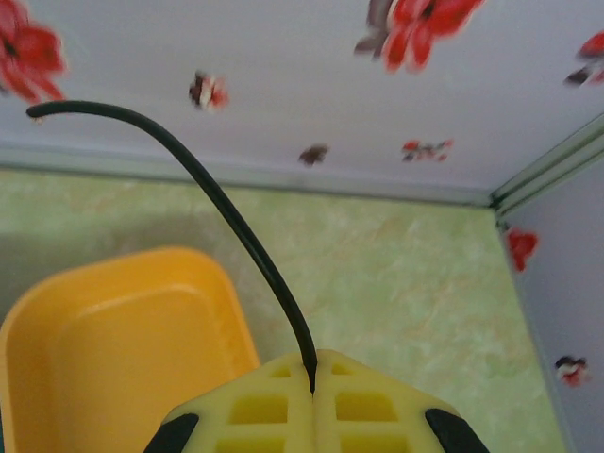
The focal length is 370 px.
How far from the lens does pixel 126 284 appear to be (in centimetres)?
31.4

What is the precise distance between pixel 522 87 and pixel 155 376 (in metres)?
0.445

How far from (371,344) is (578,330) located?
28.4 cm

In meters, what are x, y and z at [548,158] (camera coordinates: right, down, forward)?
(0.318, -0.090, 0.474)

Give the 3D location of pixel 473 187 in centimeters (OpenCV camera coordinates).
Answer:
(24.9, -5.9, 54.1)

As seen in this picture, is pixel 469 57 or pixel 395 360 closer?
pixel 469 57

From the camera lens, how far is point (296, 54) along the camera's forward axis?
1.033 feet

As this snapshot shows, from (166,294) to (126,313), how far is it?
37 mm

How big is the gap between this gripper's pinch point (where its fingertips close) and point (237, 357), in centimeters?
25.1

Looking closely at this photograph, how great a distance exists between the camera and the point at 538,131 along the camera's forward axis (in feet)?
1.427

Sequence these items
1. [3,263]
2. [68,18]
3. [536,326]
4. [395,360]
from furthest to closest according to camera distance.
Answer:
[536,326], [395,360], [3,263], [68,18]

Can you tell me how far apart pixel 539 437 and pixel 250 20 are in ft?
1.641

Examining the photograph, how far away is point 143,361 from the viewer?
1.042 ft

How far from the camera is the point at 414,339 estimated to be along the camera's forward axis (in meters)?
0.402

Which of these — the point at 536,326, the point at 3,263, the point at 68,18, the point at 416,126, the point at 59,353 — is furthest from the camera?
the point at 536,326

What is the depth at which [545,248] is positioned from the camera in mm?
508

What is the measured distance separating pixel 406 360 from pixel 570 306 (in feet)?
0.827

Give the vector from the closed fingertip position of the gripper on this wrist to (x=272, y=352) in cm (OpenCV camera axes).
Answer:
(-3.3, 8.5, 26.2)

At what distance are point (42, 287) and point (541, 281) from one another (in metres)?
0.578

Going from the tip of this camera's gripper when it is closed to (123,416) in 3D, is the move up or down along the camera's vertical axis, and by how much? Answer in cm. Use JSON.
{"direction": "down", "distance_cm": 11.8}

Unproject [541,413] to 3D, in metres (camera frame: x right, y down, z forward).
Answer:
(0.264, 0.208, 0.405)

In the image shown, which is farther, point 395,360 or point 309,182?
point 309,182

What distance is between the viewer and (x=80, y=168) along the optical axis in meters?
0.385

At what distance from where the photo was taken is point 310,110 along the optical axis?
0.378 metres

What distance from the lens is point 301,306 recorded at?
383 mm

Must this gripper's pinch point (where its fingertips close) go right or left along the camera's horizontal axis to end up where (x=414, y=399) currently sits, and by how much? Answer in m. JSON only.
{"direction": "right", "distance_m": 0.018}

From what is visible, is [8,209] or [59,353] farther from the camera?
[8,209]
